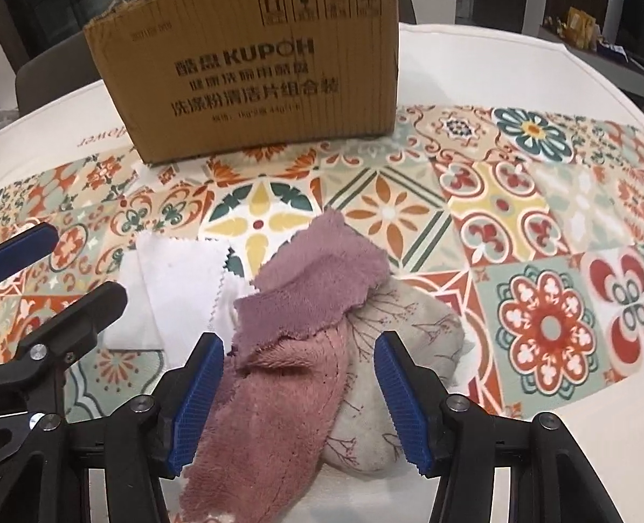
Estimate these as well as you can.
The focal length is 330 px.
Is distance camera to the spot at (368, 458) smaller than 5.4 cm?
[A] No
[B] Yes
A
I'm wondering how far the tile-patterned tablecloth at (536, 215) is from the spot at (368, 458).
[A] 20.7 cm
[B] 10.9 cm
A
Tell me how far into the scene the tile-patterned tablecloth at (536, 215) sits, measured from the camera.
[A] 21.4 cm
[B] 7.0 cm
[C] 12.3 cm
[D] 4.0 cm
A
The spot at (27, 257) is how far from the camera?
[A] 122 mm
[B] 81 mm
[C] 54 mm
A
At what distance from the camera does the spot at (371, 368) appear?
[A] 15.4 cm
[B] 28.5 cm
A
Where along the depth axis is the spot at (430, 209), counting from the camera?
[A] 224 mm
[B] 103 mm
A
